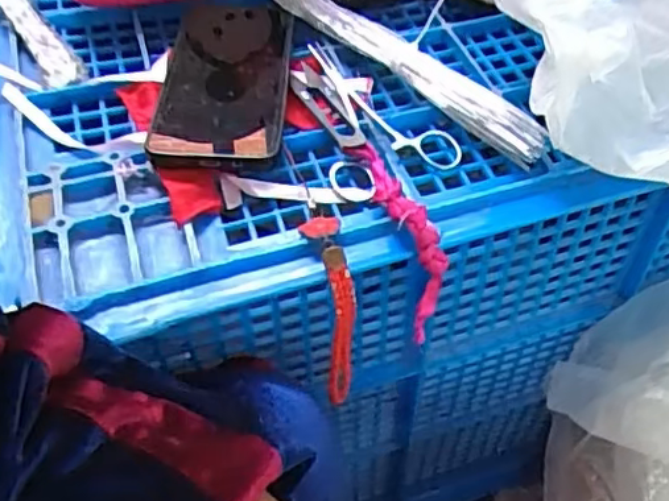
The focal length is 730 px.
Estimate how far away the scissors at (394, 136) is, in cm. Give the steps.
Edges: (307, 45), (462, 160)
Actual span parallel to the image plane ≈ 12.9 cm
Span in the image = √((462 - 307)² + (160 - 45)²) = 193 px
Distance = focal length · actual span / span in the image = 730 · 12.9 / 193 = 48.8 cm
